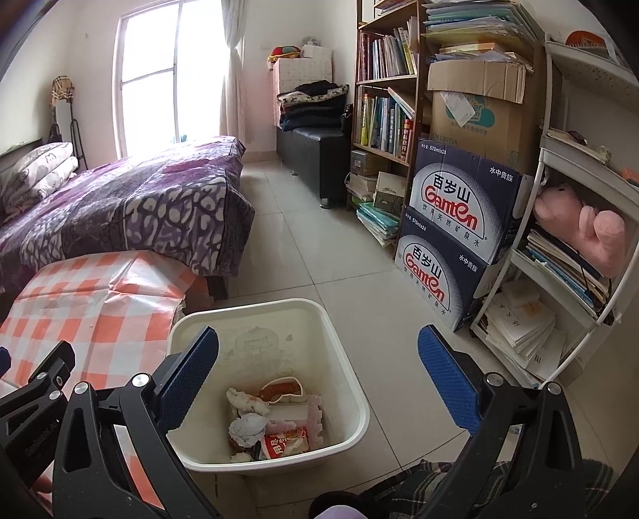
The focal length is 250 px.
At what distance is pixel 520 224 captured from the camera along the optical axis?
0.413 m

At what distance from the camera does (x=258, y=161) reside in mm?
2328

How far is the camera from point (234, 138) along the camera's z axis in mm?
1497

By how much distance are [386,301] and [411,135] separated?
1.761 ft

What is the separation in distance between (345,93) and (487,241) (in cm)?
160.8

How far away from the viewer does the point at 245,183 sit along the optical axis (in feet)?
5.566

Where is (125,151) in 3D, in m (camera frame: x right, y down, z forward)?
(-2.115, -1.192, 1.860)

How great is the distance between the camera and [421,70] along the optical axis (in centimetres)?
53.2

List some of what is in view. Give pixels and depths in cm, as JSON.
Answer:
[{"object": "tiled floor", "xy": [320, 248], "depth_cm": 98.7}, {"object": "trash", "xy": [272, 423], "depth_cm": 36.9}]

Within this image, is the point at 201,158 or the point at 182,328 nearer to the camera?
the point at 182,328

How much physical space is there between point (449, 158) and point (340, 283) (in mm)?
513

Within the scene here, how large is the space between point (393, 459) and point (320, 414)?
18.7cm

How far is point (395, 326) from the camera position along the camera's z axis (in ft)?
2.153

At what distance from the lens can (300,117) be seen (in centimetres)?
156.3

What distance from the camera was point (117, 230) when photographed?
46.7cm

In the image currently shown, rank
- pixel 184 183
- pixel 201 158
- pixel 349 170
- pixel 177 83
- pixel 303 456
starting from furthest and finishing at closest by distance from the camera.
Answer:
pixel 177 83, pixel 349 170, pixel 201 158, pixel 184 183, pixel 303 456

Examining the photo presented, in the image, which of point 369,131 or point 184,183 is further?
point 369,131

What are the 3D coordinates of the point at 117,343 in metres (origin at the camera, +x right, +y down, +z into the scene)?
(-0.296, 0.121, 0.255)
